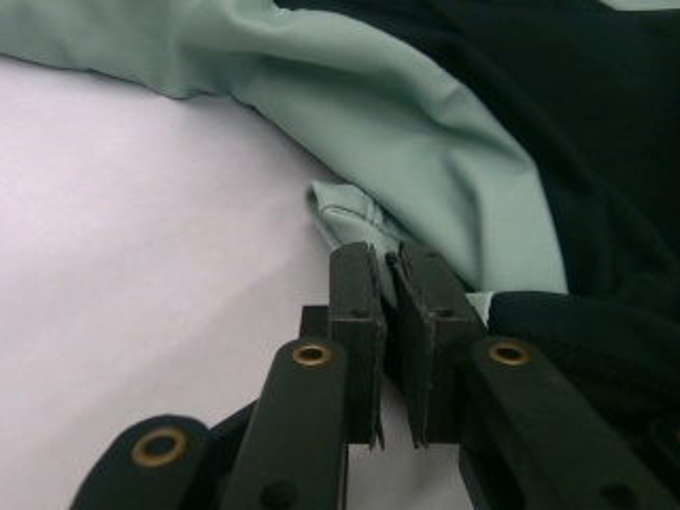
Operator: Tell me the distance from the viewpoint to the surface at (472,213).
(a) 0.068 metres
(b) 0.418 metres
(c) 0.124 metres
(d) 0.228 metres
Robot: c
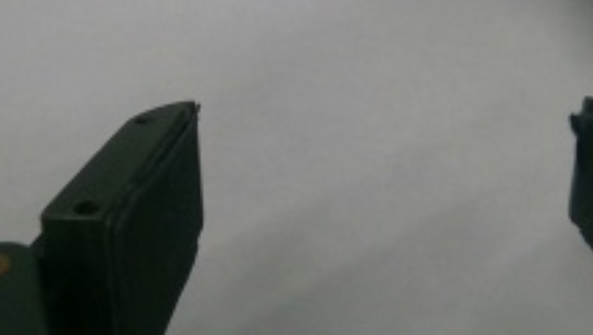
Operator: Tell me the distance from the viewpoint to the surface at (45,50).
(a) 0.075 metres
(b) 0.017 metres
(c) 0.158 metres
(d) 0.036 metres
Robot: c
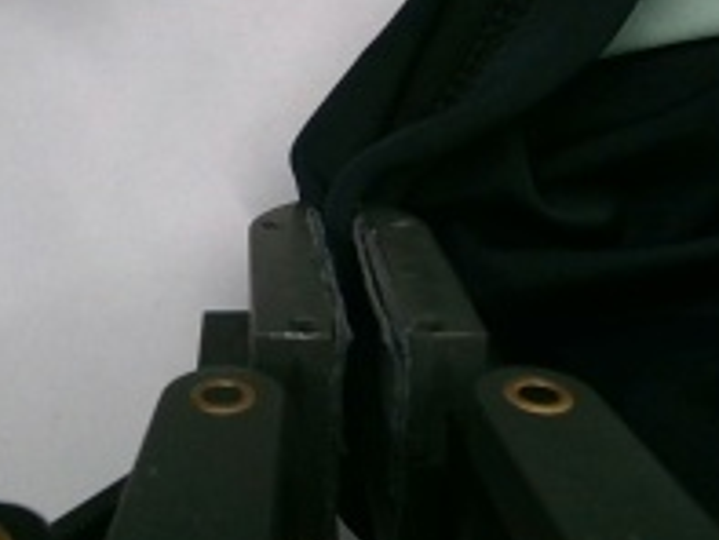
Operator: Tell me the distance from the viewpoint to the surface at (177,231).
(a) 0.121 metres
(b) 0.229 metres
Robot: a
